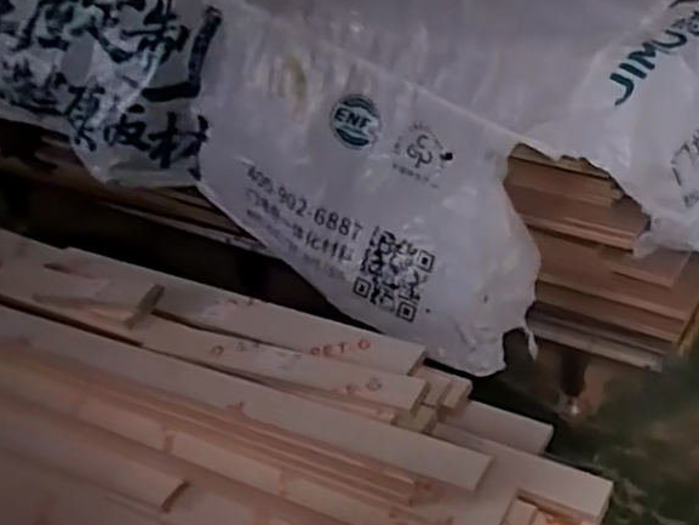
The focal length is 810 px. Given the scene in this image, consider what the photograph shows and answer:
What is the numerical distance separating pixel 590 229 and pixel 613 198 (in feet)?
0.279

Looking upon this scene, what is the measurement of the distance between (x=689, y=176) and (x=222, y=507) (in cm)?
90.9

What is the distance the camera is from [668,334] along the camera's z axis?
5.174ft

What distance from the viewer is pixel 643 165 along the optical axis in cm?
125.8

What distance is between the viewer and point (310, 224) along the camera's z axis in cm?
172.6

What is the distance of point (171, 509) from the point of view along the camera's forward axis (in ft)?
4.287

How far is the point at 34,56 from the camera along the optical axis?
223.9cm

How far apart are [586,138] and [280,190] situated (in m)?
0.677

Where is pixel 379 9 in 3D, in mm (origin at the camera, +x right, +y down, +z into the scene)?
(62, -496, 1612)

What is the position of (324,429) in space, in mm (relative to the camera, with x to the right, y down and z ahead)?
(-30, 232, 1169)

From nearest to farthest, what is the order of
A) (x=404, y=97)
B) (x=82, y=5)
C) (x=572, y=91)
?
1. (x=572, y=91)
2. (x=404, y=97)
3. (x=82, y=5)

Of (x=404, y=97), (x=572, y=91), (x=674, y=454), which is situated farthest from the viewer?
(x=674, y=454)

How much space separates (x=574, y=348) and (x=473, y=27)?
780mm

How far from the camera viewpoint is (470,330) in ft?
5.119

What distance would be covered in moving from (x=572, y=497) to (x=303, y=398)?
403 millimetres

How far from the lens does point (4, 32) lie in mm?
2164

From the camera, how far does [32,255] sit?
1.582 m

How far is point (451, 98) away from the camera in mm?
1491

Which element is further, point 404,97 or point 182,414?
point 404,97

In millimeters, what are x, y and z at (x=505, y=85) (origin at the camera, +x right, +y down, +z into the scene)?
(275, -315, 1415)

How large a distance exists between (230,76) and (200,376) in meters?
0.797

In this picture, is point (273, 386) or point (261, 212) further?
point (261, 212)
